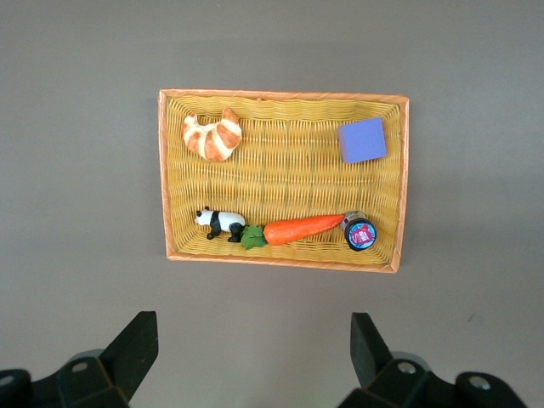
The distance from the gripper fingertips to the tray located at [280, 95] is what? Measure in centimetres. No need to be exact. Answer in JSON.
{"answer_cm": 42}
